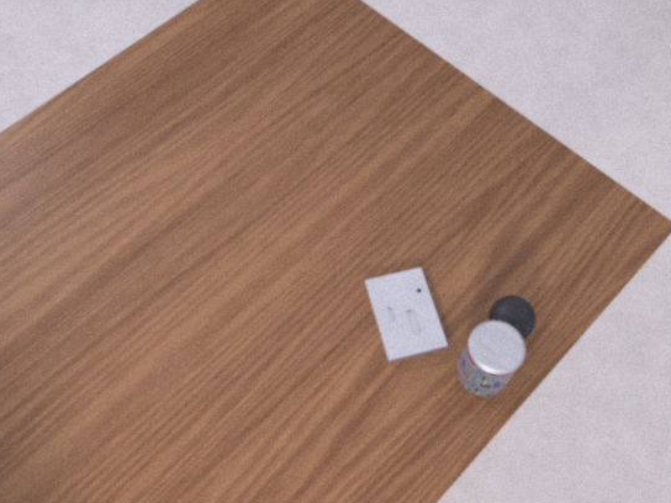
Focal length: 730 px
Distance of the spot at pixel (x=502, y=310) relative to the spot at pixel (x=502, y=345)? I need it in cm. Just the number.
8.8
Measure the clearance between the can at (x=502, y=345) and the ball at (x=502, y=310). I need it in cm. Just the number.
1.0
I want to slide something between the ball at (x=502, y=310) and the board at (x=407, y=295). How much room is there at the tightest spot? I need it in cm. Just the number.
6.6
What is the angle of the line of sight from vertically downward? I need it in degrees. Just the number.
27
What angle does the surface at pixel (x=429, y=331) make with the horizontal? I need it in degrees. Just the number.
0
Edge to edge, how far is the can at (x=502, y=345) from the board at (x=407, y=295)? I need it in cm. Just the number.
2.1
